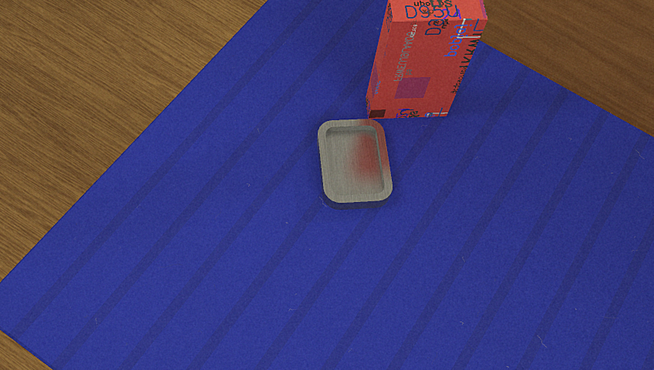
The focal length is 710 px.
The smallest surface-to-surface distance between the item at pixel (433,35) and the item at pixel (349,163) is 0.9 centimeters.
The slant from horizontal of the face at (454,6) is 0 degrees.
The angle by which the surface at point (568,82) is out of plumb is 0 degrees.
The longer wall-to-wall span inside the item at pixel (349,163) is 7.1 centimeters.
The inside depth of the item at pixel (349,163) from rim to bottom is 0.8 centimeters.
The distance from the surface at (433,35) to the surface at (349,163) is 14.5 centimeters.
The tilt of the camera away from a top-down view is 27 degrees.
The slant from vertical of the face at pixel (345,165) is 90 degrees.
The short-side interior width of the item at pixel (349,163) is 4.8 centimeters.
